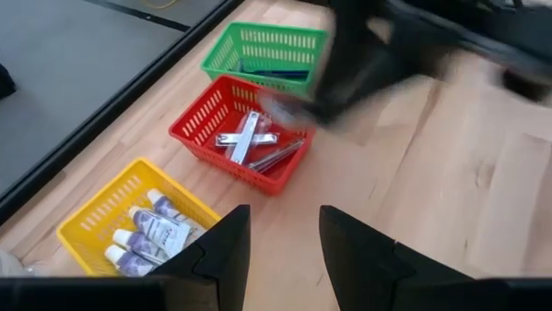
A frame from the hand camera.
Determine if the red basket at <213, 115> is positioned left of the end effector. (yes/no)
yes
Robot self-check: advance 600 millimetres in gripper direction; still short of the red basket at <213, 115>? (yes/no)
no
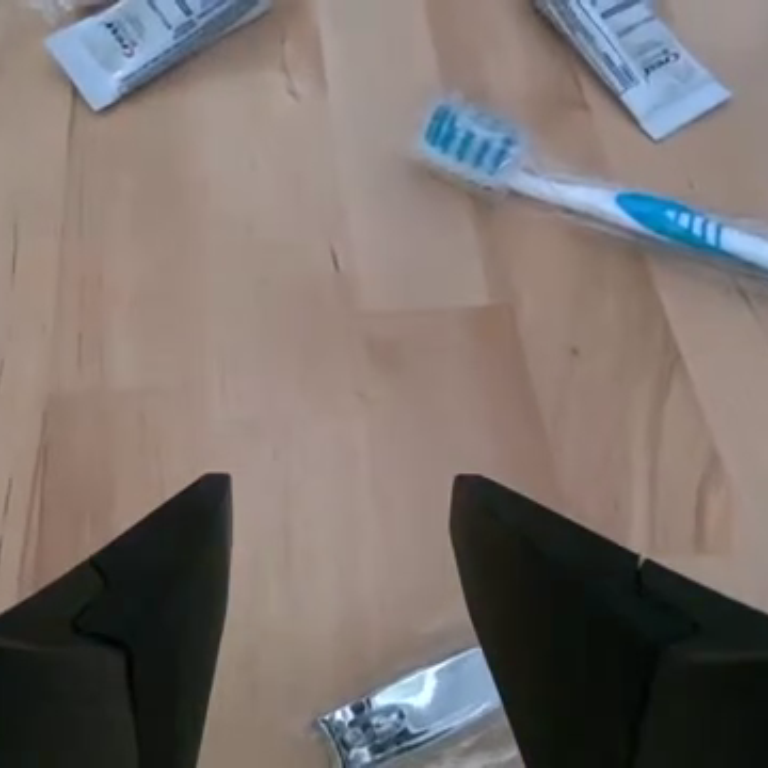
Determine if the toothpaste tube at <645, 65> is positioned left of the end effector. (yes/no)
no
Robot self-check: advance 80 millimetres in gripper direction; still short of the toothpaste tube at <645, 65>? (yes/no)
yes
